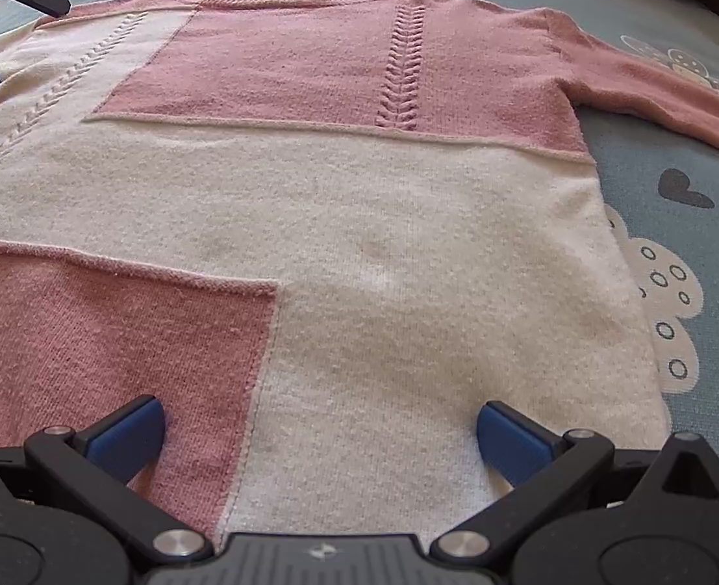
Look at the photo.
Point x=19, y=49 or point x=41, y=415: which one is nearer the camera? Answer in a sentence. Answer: Point x=41, y=415 is closer.
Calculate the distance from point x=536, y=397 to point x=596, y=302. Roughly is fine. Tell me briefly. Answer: Roughly 5 cm in a straight line.
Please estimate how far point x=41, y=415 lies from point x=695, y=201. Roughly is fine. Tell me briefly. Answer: 33 cm or so.
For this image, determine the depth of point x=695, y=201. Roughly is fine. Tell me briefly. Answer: About 23 cm from the camera.
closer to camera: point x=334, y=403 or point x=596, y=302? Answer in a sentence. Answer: That would be point x=334, y=403.
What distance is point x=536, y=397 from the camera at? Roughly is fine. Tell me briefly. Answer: 15 cm from the camera.
